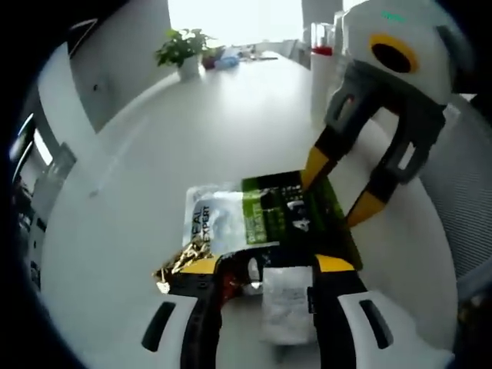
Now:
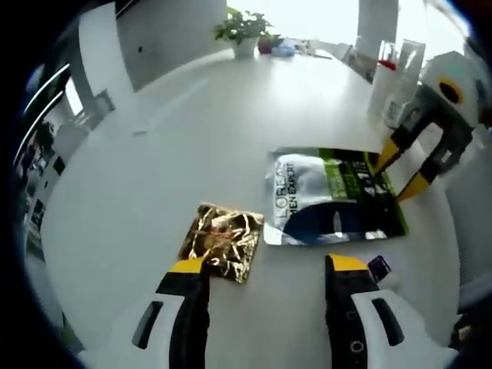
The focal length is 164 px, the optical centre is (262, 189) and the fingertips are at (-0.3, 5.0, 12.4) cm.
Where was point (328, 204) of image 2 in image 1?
[243, 251]
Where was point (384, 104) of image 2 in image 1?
[326, 101]
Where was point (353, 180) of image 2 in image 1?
[278, 214]
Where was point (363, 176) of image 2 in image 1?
[294, 205]
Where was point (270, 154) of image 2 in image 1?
[191, 196]
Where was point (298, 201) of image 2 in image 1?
[213, 251]
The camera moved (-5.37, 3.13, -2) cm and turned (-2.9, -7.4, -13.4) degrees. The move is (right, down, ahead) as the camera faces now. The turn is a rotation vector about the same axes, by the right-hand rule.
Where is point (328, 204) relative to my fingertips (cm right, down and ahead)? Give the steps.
Same point in image 1: (243, 251)
Lens distortion: too large to triangulate
Depth ~ 14.4 cm
Right of the camera ~ 6.2 cm
Down from the camera ~ 1.4 cm
Offset = (right, down, depth) - fingertips = (6.2, 1.4, 14.4) - (-0.3, 5.0, 12.4) = (6.5, -3.6, 2.0) cm
Between the fingers? no
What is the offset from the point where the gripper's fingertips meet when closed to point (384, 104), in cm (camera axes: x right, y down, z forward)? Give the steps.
Same point in image 1: (326, 101)
Lens distortion: too large to triangulate
Depth ~ 16.9 cm
Right of the camera ~ 18.4 cm
Down from the camera ~ -12.7 cm
Offset = (right, down, depth) - fingertips = (18.4, -12.7, 16.9) - (-0.3, 5.0, 12.4) = (18.7, -17.7, 4.5) cm
Between the fingers? no
